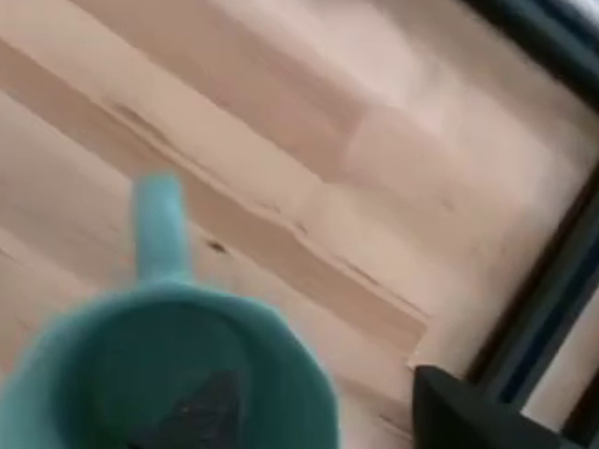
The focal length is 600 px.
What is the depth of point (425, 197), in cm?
25.0
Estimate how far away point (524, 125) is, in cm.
25.6
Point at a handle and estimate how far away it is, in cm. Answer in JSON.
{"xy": [162, 219], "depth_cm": 23.2}
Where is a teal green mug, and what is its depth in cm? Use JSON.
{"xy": [125, 354], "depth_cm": 22.2}
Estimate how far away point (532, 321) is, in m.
0.247
